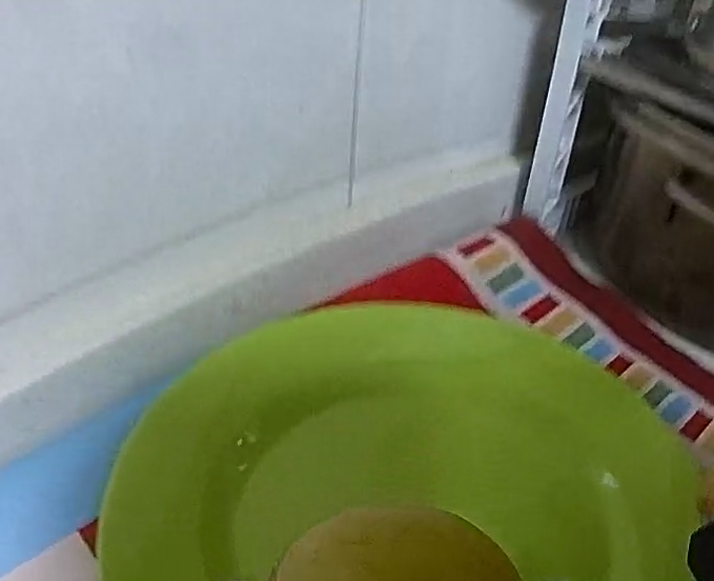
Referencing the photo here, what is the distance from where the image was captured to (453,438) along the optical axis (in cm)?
25.1

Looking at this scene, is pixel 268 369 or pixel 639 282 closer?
pixel 268 369

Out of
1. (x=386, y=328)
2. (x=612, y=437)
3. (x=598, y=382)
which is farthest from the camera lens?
(x=386, y=328)

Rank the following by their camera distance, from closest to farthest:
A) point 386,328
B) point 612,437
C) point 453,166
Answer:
point 612,437 < point 386,328 < point 453,166

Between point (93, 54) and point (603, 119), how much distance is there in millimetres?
277

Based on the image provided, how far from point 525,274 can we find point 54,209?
9.38 inches

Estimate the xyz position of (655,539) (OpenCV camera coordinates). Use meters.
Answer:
(0.109, 0.087, 0.204)

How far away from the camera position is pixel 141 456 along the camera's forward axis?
0.720 ft

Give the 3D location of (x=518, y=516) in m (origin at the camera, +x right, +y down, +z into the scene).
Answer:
(0.060, 0.082, 0.222)

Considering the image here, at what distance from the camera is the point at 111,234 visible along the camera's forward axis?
0.238 metres

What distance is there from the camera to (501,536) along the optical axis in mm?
215

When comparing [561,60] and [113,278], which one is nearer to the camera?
[113,278]

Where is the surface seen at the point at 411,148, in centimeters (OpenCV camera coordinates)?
(2.8, -7.5, 33.6)

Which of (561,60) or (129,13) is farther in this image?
(561,60)

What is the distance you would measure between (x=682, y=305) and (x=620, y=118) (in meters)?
0.106

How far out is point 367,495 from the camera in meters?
0.227

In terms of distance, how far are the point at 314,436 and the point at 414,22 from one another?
0.646ft

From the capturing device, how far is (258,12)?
235mm

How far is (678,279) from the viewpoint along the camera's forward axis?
0.314 metres

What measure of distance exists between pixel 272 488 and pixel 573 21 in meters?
0.277

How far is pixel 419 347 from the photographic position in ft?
0.925

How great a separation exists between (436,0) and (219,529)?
10.05 inches

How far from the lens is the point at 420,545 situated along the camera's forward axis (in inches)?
3.92
